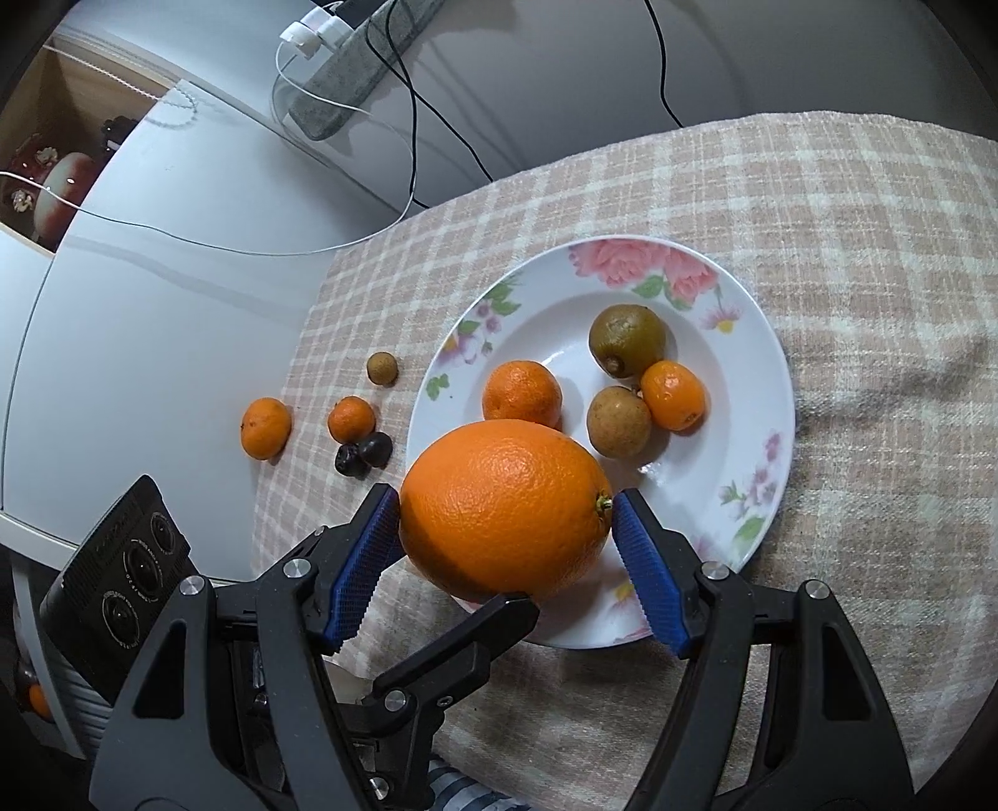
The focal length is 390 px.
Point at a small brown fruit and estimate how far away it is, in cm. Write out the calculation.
Location: (618, 418)
Opposite edges: (619, 387), (619, 458)
Size in the image = 458 - 387 = 71 px
Real size ≈ 2.7 cm
Distance from the camera = focal length · real size / size in the image = 390 · 2.7 / 71 = 14.8 cm
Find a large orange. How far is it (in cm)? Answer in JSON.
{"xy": [504, 502], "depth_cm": 10.3}
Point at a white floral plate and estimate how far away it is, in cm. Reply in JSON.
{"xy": [715, 483], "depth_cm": 11.9}
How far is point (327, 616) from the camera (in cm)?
6.3
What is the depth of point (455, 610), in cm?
18.7
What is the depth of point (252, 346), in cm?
42.5
